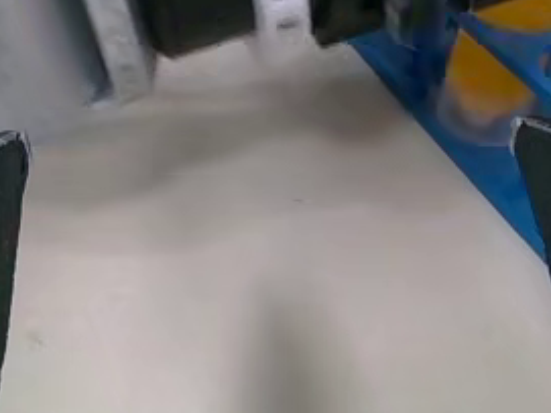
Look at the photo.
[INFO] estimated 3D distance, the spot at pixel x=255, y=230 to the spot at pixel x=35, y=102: 2.8 in
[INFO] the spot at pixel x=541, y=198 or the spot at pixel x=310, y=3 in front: the spot at pixel x=541, y=198
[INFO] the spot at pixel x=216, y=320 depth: 7.5 in
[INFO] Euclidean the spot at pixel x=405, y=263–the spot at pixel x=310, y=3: 2.9 in
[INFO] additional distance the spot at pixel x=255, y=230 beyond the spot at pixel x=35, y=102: 1.9 in
